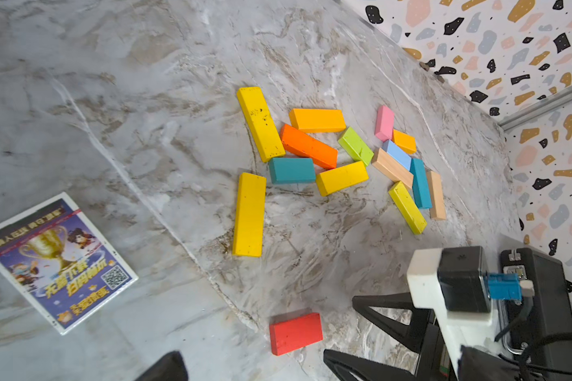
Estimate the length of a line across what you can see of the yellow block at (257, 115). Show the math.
True size ≈ 9.1 cm
Edge pixels: (247, 87), (274, 157)
Size in pixels = √((274 - 247)² + (157 - 87)²) = 75 px
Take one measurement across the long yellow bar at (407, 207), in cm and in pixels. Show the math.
True size ≈ 9.5 cm
Edge pixels: (394, 185), (423, 231)
Size in pixels = √((423 - 394)² + (231 - 185)²) = 54 px
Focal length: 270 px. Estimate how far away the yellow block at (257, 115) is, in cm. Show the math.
Distance from the camera = focal length × true size / size in pixels = 270 × 9.1 / 75 = 32.8 cm
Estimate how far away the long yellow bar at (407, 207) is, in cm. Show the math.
Distance from the camera = focal length × true size / size in pixels = 270 × 9.5 / 54 = 47.5 cm
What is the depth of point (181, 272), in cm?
27.6
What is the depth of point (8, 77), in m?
0.238
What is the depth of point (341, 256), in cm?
39.0
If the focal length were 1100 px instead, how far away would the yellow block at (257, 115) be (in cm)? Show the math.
Distance from the camera = focal length × true size / size in pixels = 1100 × 9.1 / 75 = 133.5 cm
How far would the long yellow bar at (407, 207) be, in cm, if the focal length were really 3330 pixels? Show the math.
Distance from the camera = focal length × true size / size in pixels = 3330 × 9.5 / 54 = 585.8 cm
